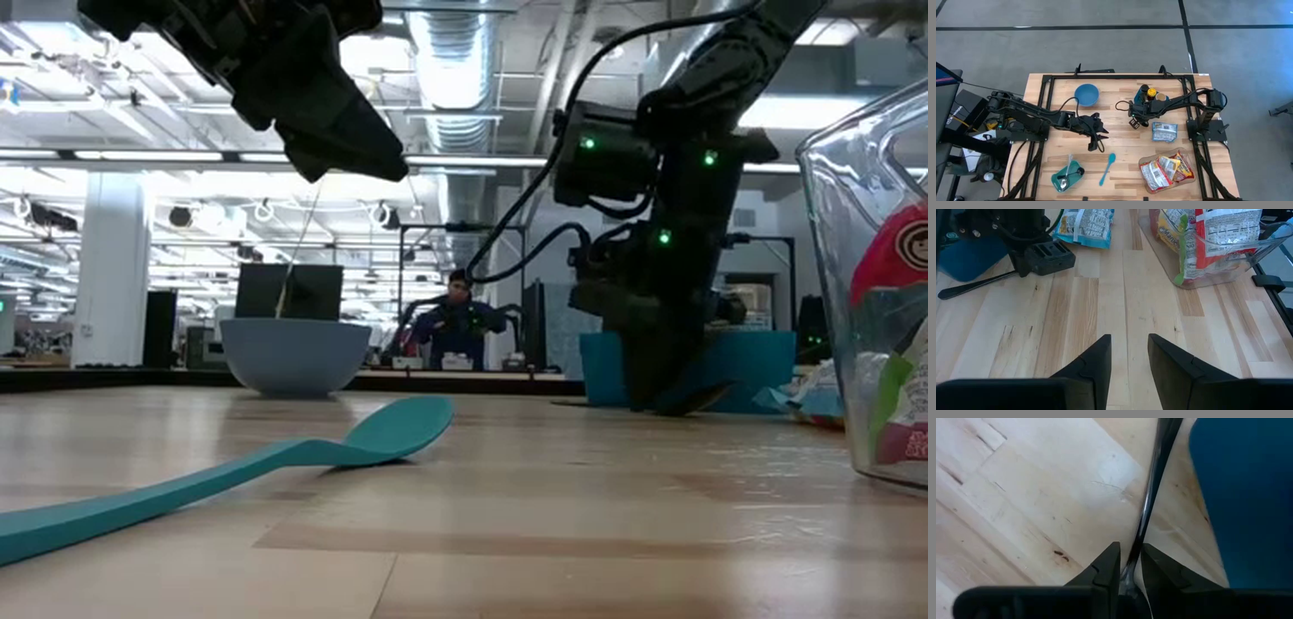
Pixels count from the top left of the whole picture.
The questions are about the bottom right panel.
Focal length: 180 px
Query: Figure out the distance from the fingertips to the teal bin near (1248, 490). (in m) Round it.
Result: about 0.08 m
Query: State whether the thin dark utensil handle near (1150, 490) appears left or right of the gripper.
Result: right
